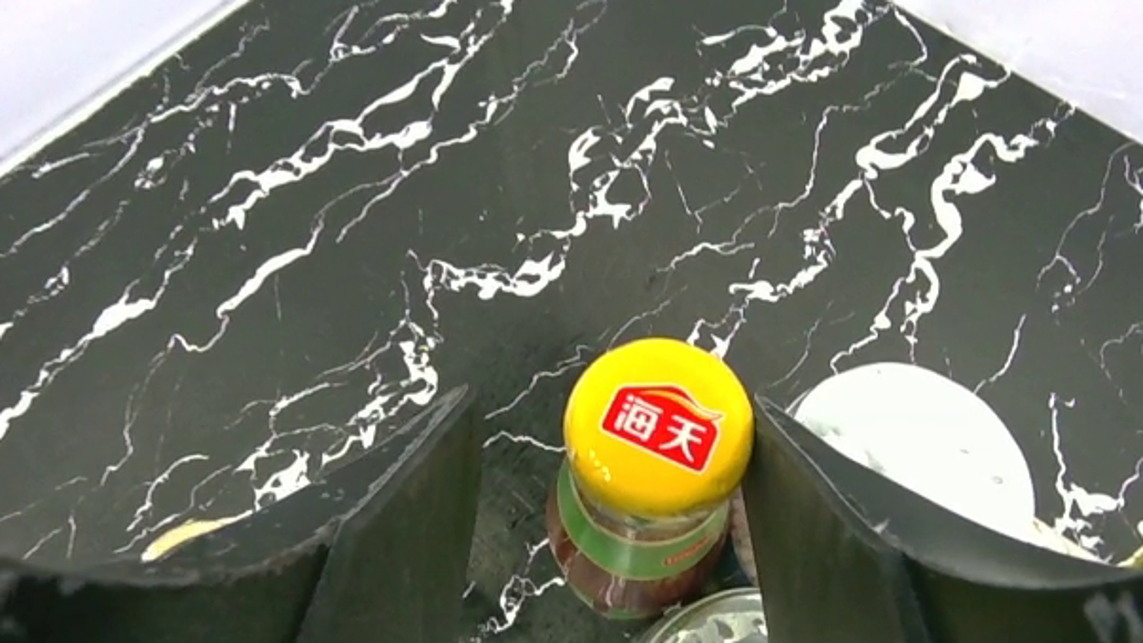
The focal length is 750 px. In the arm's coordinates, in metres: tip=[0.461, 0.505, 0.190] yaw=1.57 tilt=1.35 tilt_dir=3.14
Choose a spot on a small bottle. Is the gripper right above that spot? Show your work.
Small bottle: at (660, 418)
Spot straight below the gripper: (601, 413)
Error right in the picture ~ 0.011 m
Error up in the picture ~ -0.009 m
Picture right, in the arm's axes = (cos(yaw), sin(yaw)) = (cos(1.57), sin(1.57)) = (0.001, 1.000)
Picture up, in the arm's axes = (-sin(yaw), cos(yaw)) = (-1.000, 0.001)
Move = error right * picture right + error up * picture up = 0.011 * (0.001, 1.000) + (-0.009) * (-1.000, 0.001) = (0.009, 0.011) m
Goal = tip + move = (0.461, 0.505) + (0.009, 0.011) = (0.470, 0.516) m
Distance to move = sqrt(0.009**2 + 0.011**2) = 0.014 m
Lined up (within 0.02 m)? 0.014 < 0.02, so yes
